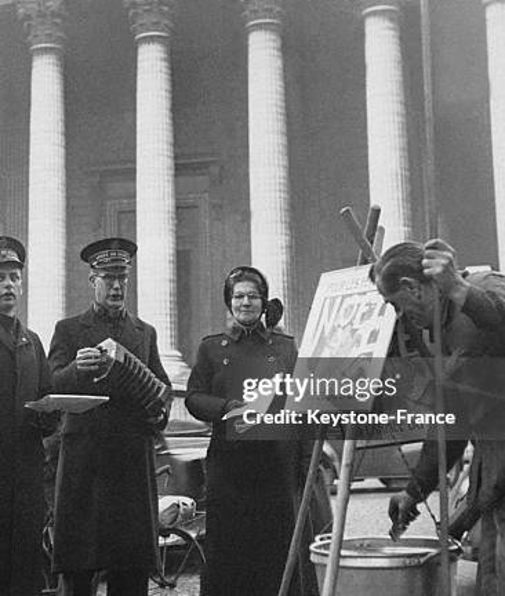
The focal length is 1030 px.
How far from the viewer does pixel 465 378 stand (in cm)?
375

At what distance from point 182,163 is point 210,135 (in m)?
0.99

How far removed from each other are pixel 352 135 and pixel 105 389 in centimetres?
2007

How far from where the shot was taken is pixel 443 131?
2494 centimetres

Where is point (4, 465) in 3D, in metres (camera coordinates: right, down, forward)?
(-1.21, 0.82, 5.03)

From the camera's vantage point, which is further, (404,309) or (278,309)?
(278,309)

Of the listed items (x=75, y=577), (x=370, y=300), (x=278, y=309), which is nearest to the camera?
(x=370, y=300)

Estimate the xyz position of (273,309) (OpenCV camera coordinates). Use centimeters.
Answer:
(15, 8, 732)

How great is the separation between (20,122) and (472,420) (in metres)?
23.9

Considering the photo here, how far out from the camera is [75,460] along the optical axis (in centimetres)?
565

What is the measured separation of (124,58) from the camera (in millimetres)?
25578

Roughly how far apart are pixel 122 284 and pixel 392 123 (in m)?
15.8

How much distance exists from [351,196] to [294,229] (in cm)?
162

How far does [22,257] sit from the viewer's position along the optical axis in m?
5.41

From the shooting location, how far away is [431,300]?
12.1 ft

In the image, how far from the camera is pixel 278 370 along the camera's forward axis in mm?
5912

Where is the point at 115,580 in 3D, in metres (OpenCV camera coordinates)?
(-0.73, 1.50, 5.54)

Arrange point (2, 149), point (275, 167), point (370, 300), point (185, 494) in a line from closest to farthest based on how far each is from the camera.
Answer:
point (370, 300)
point (185, 494)
point (275, 167)
point (2, 149)

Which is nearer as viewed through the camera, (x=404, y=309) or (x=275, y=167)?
(x=404, y=309)

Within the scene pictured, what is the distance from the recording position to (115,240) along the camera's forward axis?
19.1ft

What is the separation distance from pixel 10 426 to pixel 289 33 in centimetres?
2018

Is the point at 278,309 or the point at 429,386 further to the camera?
the point at 278,309

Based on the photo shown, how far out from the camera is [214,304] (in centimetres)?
2485
